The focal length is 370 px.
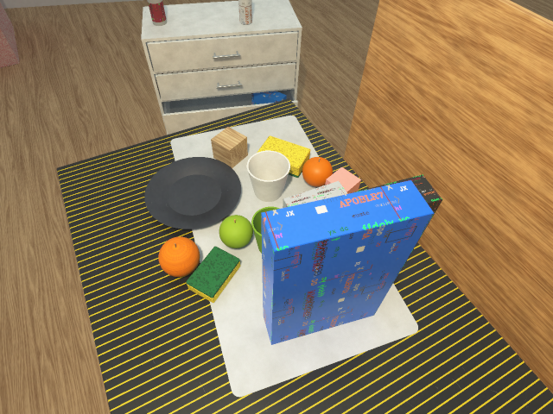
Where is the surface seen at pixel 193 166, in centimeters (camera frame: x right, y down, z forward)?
(-19.2, -9.3, 86.1)

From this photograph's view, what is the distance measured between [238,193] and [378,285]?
0.378m

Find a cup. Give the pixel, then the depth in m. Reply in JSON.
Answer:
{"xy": [268, 171], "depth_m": 0.831}

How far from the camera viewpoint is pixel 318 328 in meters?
0.623

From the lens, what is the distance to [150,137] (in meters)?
2.174

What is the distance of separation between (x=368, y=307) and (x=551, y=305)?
0.523m

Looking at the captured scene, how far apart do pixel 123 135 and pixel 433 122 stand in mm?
1797

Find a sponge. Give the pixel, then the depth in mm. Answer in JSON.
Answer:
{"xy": [213, 274], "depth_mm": 671}

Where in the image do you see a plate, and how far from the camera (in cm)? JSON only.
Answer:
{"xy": [193, 192], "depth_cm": 82.1}

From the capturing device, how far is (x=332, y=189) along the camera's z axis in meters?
0.739

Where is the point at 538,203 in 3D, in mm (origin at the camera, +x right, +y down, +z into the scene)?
(551, -8, 778)

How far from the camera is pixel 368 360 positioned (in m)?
0.612

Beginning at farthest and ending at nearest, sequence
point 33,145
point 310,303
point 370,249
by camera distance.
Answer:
point 33,145, point 310,303, point 370,249

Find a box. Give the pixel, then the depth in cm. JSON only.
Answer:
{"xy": [336, 257], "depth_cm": 43.8}

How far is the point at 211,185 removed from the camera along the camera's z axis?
2.743 feet

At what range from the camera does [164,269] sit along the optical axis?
2.174ft

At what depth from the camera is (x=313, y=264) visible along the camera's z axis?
0.435 metres

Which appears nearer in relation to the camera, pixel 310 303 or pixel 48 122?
pixel 310 303

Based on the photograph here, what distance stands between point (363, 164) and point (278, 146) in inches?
21.13

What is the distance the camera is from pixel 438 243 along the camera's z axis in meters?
1.108

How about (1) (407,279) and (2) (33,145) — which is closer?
(1) (407,279)
